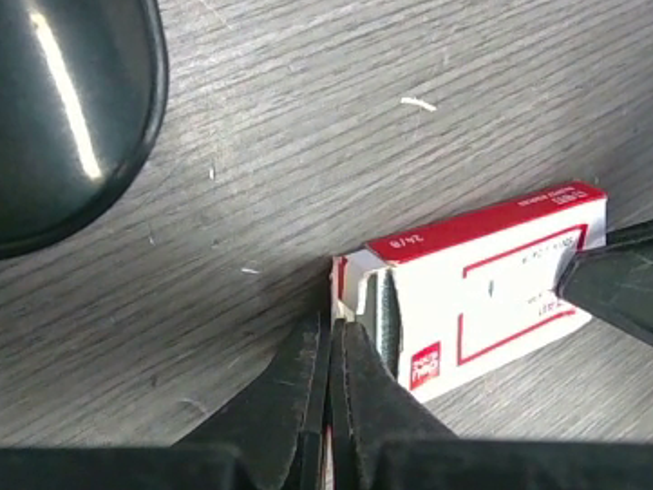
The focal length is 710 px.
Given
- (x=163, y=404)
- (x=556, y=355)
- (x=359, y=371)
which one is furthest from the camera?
(x=556, y=355)

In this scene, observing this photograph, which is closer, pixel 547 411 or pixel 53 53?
pixel 53 53

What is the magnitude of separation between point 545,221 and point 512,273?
1.5 centimetres

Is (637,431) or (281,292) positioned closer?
(281,292)

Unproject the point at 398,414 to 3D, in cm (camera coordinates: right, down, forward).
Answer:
(0.9, 2.2, 9.0)

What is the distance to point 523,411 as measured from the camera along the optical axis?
0.21 m

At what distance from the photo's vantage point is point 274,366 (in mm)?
111

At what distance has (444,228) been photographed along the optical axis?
15.8cm

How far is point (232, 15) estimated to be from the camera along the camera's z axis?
0.12 meters

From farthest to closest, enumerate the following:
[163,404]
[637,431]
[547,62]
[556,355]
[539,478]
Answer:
[637,431] > [556,355] > [547,62] > [163,404] > [539,478]

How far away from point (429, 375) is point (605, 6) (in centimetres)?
9.7

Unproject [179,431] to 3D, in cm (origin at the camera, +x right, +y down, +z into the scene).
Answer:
(-2.9, 3.7, 14.1)

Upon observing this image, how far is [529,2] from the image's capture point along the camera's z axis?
15.3 cm

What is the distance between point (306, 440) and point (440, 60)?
90 mm

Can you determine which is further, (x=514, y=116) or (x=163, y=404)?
(x=514, y=116)

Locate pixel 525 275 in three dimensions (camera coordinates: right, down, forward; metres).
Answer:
(0.047, 0.007, 0.168)

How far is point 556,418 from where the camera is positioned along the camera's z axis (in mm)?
222

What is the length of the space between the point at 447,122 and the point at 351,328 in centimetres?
5.1

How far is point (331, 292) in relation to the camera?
0.489ft

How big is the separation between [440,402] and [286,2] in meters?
0.11

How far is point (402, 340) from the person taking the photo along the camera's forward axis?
0.496 feet

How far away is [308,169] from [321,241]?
0.052ft

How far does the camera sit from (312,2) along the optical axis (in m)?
0.12
